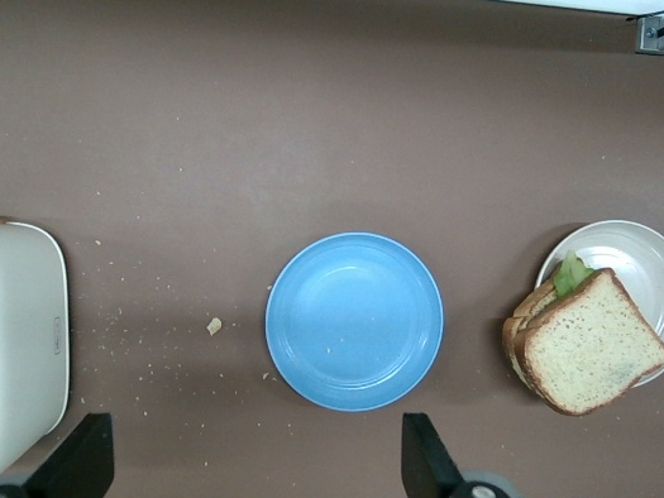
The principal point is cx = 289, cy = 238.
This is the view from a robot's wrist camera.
In the camera's frame, with x right, y up, z backward, what is the (x, y, z) position of the bread slice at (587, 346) in cm?
Answer: (30.6, -11.2, -50.0)
